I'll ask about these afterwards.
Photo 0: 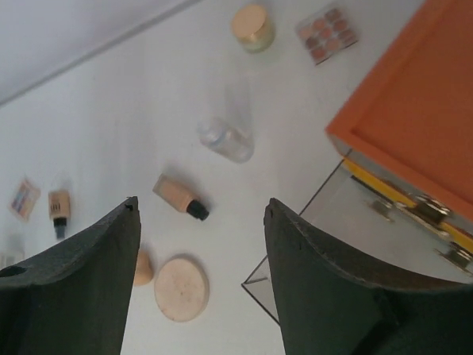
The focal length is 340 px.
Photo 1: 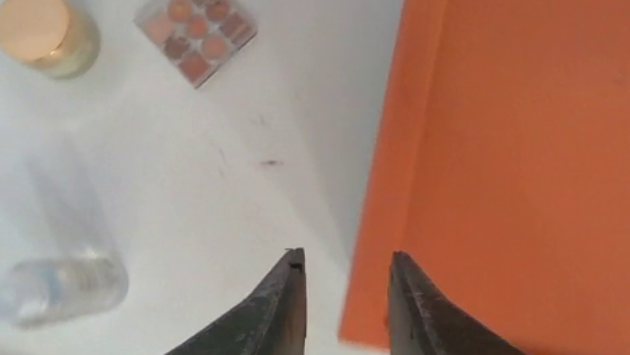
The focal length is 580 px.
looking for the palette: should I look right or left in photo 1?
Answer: left
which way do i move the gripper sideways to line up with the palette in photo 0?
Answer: right
